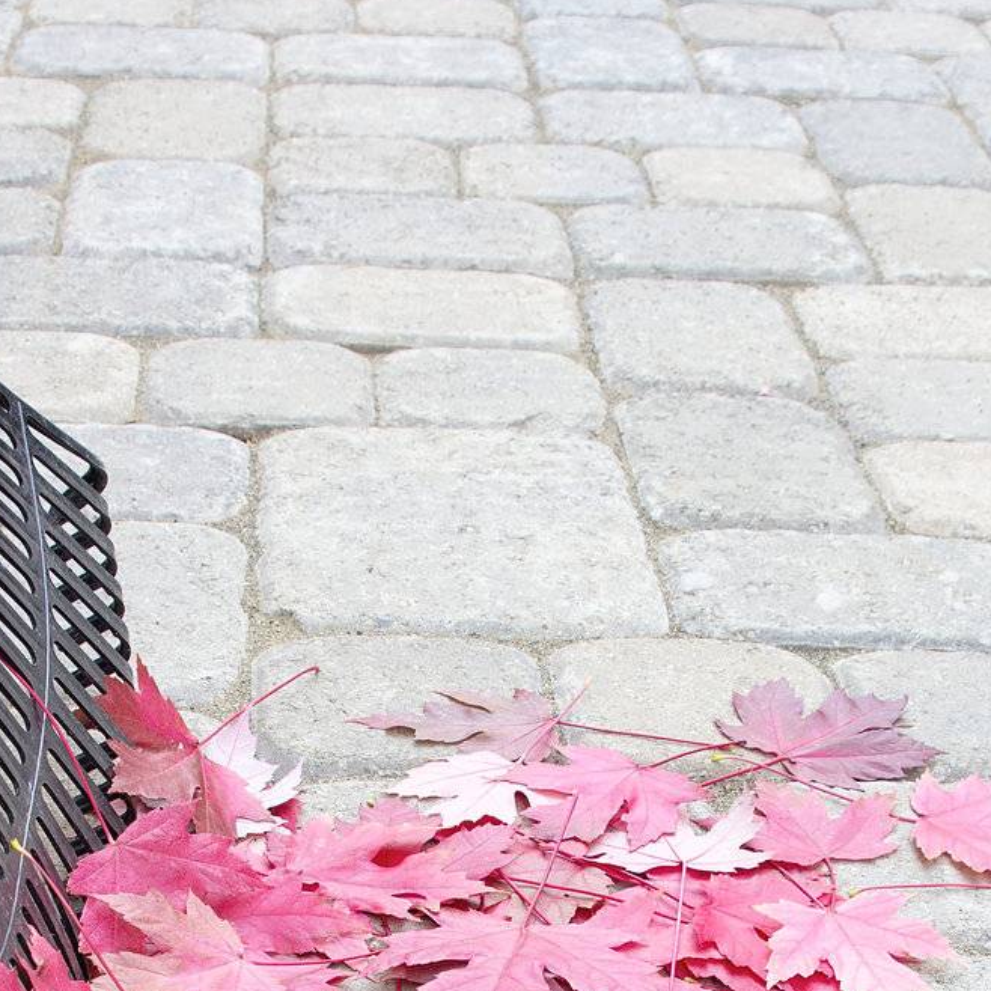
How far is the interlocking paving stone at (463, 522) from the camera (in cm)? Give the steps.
Edge pixels: (258, 535), (644, 535)
Real size ≈ 13.9 cm
Size in pixels = 644 - 258 = 386 px
Focal length ≈ 4110 px
Depth = focal length × real size / size in pixels = 4110 × 13.9 / 386 = 148.0 cm
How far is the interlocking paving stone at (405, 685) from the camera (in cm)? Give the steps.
Edge pixels: (252, 689), (539, 682)
Real size ≈ 9.6 cm
Size in pixels = √((539 - 252)² + (689 - 682)²) = 287 px
Depth = focal length × real size / size in pixels = 4110 × 9.6 / 287 = 137.5 cm
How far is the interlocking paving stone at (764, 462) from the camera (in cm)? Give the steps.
Edge pixels: (627, 458), (857, 463)
Real size ≈ 8.7 cm
Size in pixels = √((857 - 627)² + (463 - 458)²) = 230 px
Depth = focal length × real size / size in pixels = 4110 × 8.7 / 230 = 155.5 cm
